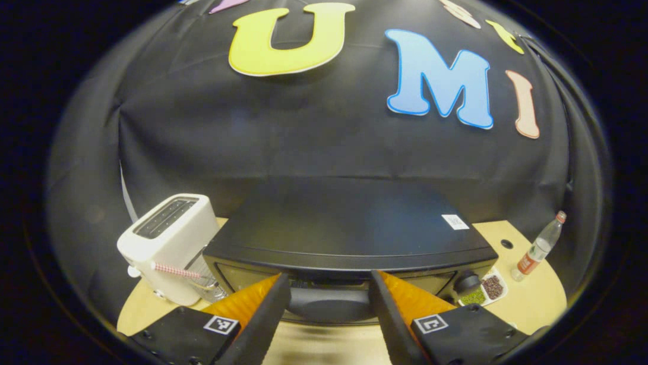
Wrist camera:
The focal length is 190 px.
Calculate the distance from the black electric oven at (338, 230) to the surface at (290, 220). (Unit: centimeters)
6 cm
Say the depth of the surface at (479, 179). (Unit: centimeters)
46 cm
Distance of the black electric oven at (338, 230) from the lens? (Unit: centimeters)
21 cm
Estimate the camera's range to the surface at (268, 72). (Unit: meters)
0.36 m
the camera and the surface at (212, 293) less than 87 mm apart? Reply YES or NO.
NO
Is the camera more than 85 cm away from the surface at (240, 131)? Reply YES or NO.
NO
